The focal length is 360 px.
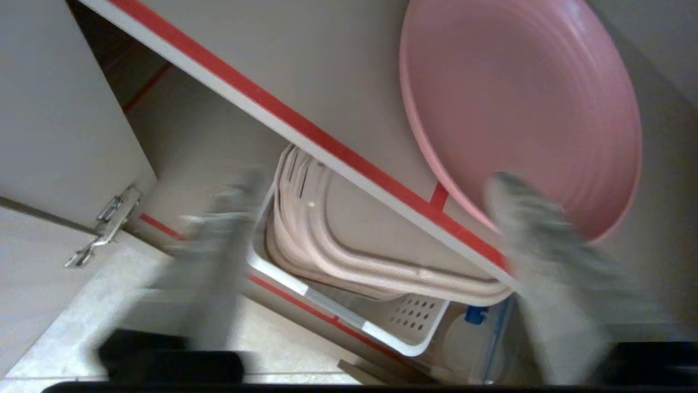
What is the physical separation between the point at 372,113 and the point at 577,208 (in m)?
0.156

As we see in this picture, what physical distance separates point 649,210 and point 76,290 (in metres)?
0.683

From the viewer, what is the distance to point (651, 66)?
0.341 meters

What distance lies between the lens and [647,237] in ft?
0.925

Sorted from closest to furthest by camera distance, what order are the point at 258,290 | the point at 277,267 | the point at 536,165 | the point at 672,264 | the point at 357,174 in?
the point at 357,174
the point at 536,165
the point at 672,264
the point at 277,267
the point at 258,290

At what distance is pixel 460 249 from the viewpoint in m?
0.228

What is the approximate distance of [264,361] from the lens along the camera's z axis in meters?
0.625

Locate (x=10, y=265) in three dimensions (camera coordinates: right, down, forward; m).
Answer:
(-0.267, 0.052, 0.276)

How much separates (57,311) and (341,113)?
54.5 cm

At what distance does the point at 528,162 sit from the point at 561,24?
4.98 inches

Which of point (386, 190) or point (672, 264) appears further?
point (672, 264)

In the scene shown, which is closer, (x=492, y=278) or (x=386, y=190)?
(x=386, y=190)

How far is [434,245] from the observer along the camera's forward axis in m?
0.317

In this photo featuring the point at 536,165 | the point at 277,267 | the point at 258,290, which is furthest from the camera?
the point at 258,290

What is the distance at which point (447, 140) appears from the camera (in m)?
0.214

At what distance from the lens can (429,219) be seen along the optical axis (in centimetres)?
21.2

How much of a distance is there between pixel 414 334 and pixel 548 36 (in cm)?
34.9

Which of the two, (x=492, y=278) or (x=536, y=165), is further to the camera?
(x=492, y=278)

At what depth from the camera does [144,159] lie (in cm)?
40.8

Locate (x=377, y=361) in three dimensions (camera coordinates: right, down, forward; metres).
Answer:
(0.045, 0.259, 0.565)

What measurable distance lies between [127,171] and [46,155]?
153 millimetres

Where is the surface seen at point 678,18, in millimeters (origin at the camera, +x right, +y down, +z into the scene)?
(296, -161, 316)

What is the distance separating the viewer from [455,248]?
229mm
